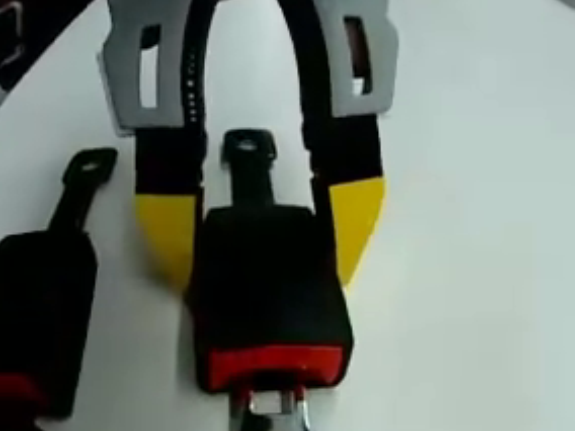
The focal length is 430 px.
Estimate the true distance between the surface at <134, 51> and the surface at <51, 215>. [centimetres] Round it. around 12 centimetres
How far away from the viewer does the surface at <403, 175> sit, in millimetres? around 247 millimetres
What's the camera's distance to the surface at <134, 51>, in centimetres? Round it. around 13 centimetres
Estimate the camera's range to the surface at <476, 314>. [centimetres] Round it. around 18 centimetres
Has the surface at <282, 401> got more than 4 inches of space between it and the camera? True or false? true
